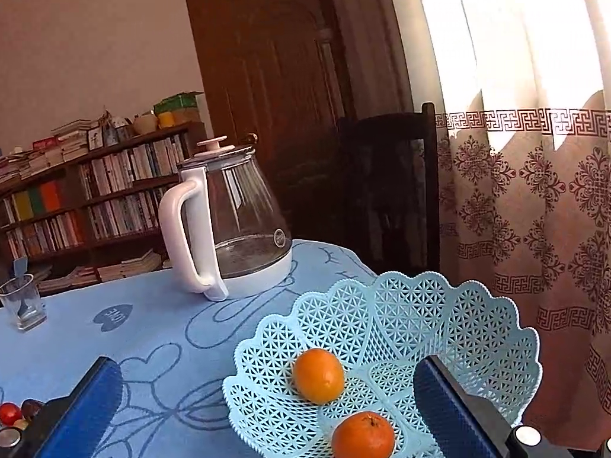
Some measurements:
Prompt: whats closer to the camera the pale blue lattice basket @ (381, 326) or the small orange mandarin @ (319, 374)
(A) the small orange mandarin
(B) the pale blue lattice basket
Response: (A)

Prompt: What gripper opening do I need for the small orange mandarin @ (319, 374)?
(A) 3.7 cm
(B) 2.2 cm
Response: (A)

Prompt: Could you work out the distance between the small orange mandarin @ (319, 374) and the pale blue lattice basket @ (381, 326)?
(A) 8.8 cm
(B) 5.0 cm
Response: (A)

